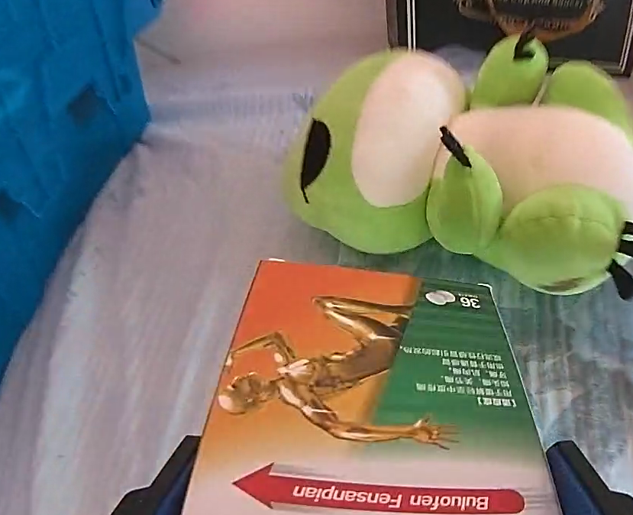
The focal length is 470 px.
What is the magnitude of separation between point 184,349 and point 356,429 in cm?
17.8

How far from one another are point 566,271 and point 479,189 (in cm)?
5.2

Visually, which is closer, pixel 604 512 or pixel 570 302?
pixel 604 512

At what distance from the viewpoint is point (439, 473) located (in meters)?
0.08

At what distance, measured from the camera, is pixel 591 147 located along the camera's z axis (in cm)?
19.1

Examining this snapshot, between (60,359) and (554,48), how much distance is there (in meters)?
0.52

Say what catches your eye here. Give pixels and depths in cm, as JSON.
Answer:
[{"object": "medicine box", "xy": [369, 488], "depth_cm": 8.1}, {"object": "frog plush", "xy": [453, 175], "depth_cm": 20.2}]

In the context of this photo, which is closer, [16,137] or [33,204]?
[16,137]

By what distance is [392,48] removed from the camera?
1.595 ft

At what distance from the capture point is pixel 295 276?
0.15 meters

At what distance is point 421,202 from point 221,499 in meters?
0.18

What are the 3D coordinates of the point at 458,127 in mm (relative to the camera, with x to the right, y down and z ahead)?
(70, -67, 224)

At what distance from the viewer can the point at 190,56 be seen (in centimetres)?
58.1

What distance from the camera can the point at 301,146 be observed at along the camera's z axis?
0.828 ft

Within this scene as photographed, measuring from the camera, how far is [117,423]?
22.4 cm

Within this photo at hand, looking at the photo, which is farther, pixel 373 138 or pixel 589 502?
pixel 373 138

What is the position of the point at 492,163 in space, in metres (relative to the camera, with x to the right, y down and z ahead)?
(0.079, -0.045, 0.203)

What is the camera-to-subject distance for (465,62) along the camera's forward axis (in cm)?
43.4
